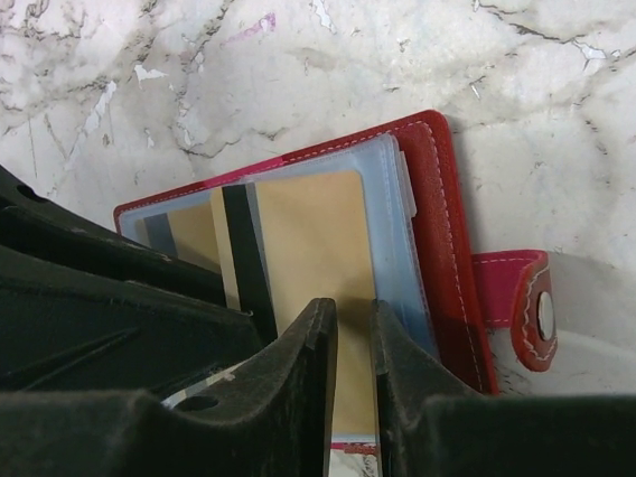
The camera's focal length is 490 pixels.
How far does the camera sit from the point at 497,192?
A) 5 in
B) 8 in
C) 3 in
D) 13 in
Answer: A)
how far away is the point at 429,10 from the point at 497,192
A) 5 in
B) 2 in
C) 21 in
D) 10 in
Answer: B)
Looking at this photo, what's the depth of the point at 475,304?
A) 5 in
B) 7 in
C) 4 in
Answer: A)
